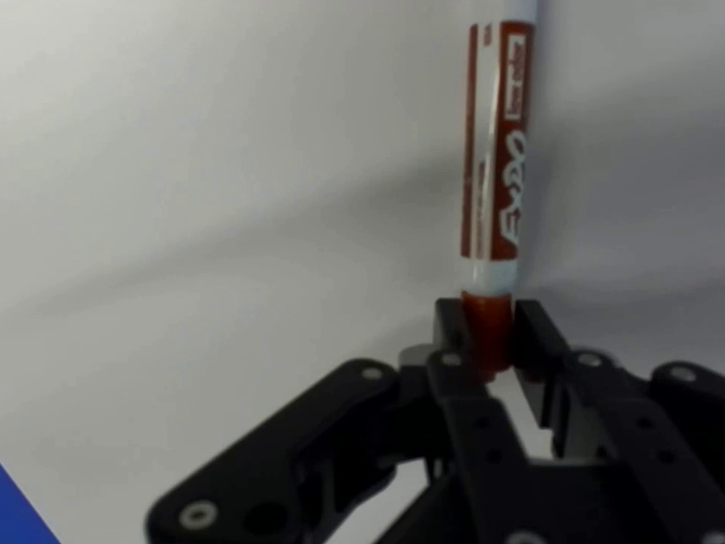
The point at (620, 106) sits 16.6 cm from the camera.
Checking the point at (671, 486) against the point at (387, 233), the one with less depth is the point at (671, 486).
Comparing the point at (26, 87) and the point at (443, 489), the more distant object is the point at (26, 87).
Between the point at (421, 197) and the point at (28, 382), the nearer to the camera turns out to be the point at (421, 197).
